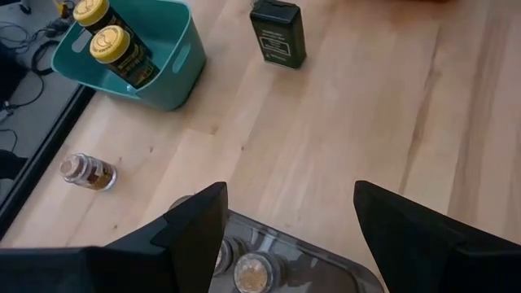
1. If the hand keeps moving straight where it points, how far until the fingertips are level with the yellow-topped jar at pixel (116, 52)? Round it.
24 cm in the pointing direction.
2. How far forward must the end effector still travel before its fingertips come level with the teal plastic tray at pixel (158, 19)? Round it.
35 cm from the fingertips.
3. Left of the end effector or right of it, where's the yellow-topped jar at pixel (116, 52)?
Looks like left.
4. lateral delta fingertips to the teal plastic tray at pixel (158, 19)
Round it.
Something like 17 cm left.
5. In the eye-in-hand camera, how far vertically is the teal plastic tray at pixel (158, 19) from the gripper's approach line? Round it.
Target offset 11 cm up.
